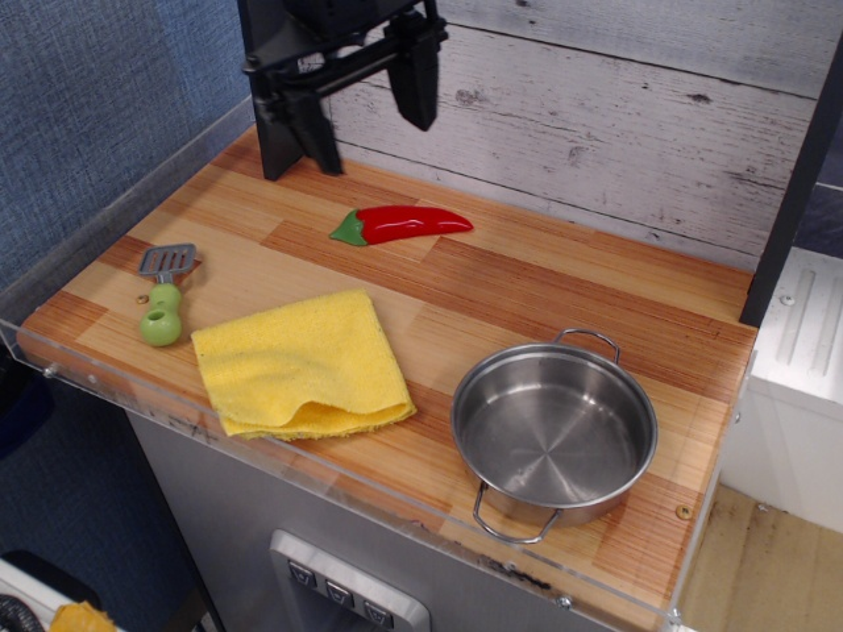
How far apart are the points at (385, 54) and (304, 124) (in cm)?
5.3
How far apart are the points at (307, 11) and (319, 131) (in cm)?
5.2
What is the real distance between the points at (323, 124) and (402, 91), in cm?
6.0
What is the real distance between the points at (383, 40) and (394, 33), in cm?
0.7
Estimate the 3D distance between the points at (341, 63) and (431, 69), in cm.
4.4
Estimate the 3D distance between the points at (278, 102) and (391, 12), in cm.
6.6
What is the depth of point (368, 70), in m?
0.381
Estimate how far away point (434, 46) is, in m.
0.382
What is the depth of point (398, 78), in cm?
40.8
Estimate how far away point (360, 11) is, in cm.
35.5
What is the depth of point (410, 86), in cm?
40.1
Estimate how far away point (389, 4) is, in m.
0.369
